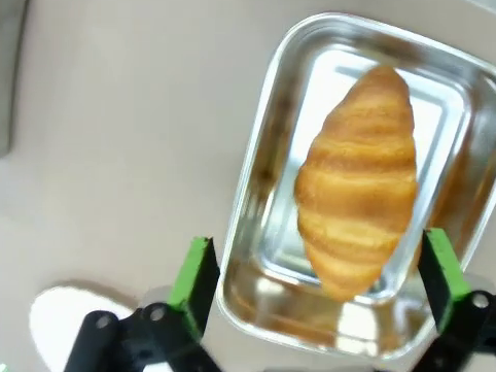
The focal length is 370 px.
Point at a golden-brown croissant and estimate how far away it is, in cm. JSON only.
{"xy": [360, 178], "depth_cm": 18.6}
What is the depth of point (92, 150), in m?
0.250
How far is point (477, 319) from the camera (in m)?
0.083
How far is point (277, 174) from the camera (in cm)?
23.5
